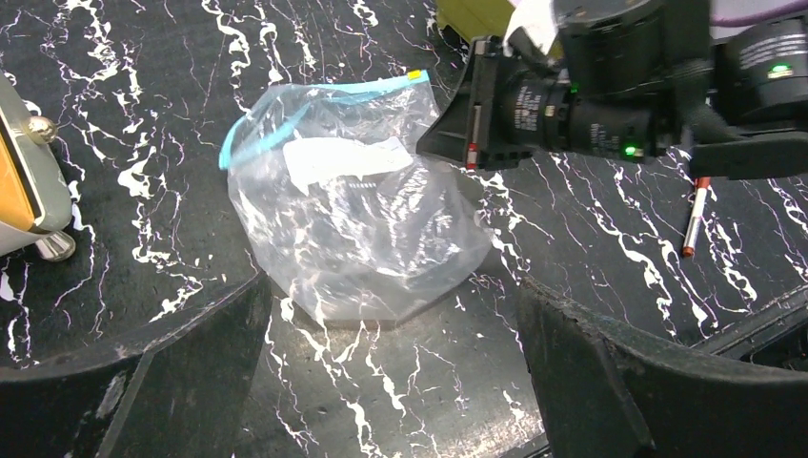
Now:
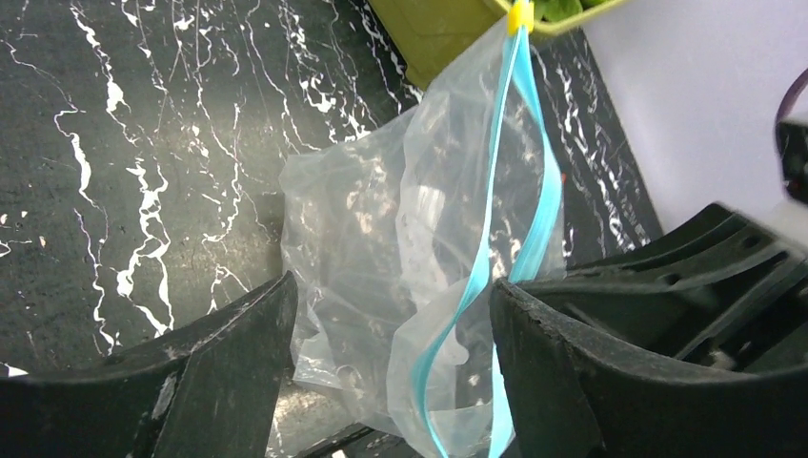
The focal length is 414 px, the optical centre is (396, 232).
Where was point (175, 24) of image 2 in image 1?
[308, 93]
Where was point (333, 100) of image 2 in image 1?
hidden
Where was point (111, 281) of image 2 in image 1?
[276, 308]
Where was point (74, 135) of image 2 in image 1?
[241, 191]
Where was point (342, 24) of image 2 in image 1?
[444, 65]
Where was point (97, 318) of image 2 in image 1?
[267, 341]
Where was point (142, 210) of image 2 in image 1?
[295, 245]
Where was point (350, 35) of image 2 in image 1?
[453, 73]
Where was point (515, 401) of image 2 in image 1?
on the gripper
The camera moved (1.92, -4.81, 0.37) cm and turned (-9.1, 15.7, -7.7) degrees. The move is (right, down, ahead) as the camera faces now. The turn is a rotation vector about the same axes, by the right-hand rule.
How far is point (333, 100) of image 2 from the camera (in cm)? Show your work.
Same point in image 1: hidden, so can't triangulate
Estimated depth ≈ 45.0 cm
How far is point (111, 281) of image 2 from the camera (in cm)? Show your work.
Same point in image 1: (276, 308)
Lens distortion: small
With the camera's turn undone = (276, 308) rotated by (9.1, -15.7, 7.7) degrees = (136, 220)
Shift in y = 220 - 281 = -61 px
Pixels from centre = 220 - 232 = -12 px
Depth = (focal length × move down - pixels from centre × move ahead) / shift = (414 × (-4.81) - (-12) × 0.37) / (-61) = (-1991.34 - (-4.44)) / (-61) = -1986.9 / (-61) = 32.6 cm
